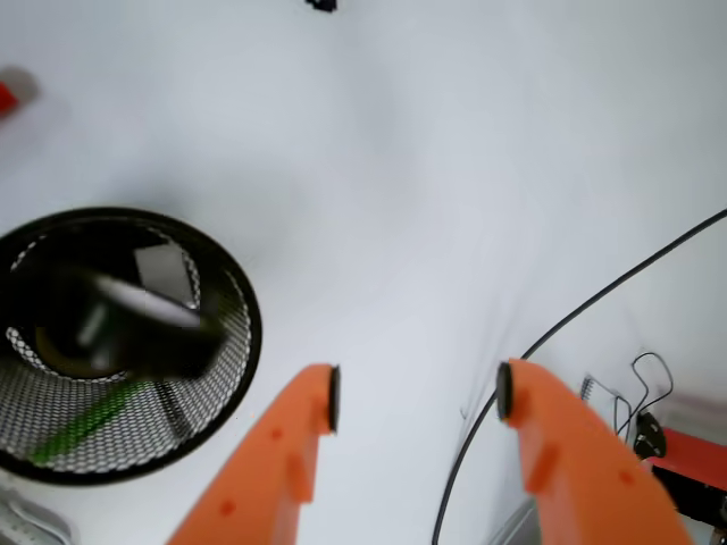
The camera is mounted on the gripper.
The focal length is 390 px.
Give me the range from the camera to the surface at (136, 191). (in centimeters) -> 21.3 cm
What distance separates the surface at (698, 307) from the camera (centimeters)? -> 58.9 cm
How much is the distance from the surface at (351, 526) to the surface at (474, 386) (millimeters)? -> 186 mm
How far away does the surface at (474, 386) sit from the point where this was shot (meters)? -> 0.430 m
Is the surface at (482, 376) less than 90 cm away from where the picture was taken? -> Yep
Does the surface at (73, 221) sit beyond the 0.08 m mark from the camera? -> Yep
